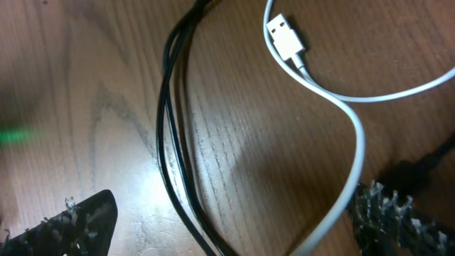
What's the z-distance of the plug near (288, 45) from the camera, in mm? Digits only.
137
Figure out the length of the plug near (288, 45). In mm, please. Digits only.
26
